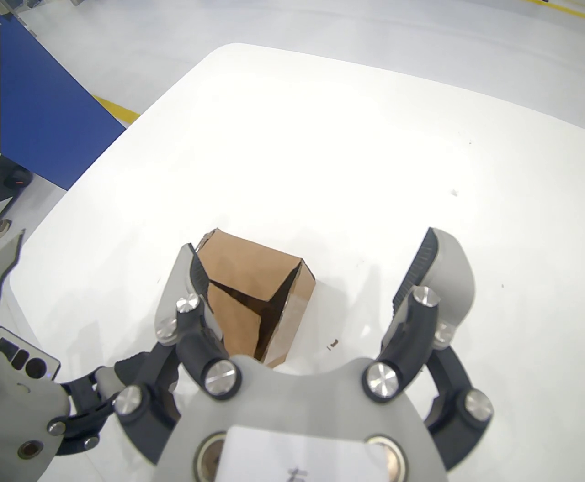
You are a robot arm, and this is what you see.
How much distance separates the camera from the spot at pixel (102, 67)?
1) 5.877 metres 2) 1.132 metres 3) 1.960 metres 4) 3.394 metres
3

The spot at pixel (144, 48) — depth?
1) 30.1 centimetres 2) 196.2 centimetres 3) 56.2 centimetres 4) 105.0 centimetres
2

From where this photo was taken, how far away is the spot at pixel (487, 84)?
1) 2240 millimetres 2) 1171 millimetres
2

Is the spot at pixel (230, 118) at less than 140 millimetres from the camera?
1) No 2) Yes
1

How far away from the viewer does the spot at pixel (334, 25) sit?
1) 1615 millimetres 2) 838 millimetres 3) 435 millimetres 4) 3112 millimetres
1

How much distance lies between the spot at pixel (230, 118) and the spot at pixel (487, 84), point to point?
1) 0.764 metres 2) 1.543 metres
2

